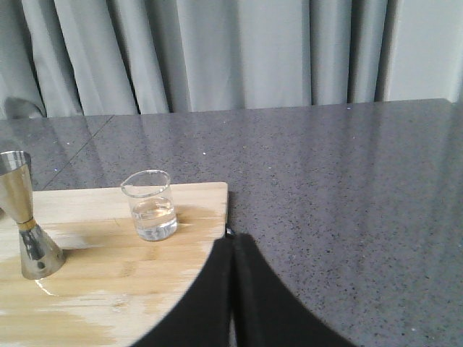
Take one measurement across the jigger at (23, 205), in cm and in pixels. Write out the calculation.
Real size ~ 12.2 cm
Endpoints: (5, 151), (47, 275)
Size in the image = sqrt((47 - 5)**2 + (275 - 151)**2) = 131 px
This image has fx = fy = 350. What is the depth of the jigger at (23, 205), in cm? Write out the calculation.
Depth = focal length * real size / size in the image = 350 * 12.2 / 131 = 32.6 cm
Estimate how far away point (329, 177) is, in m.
0.49
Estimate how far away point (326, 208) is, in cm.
42.5
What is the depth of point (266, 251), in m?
0.37
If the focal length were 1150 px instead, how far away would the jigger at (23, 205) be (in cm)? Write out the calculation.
Depth = focal length * real size / size in the image = 1150 * 12.2 / 131 = 107.1 cm
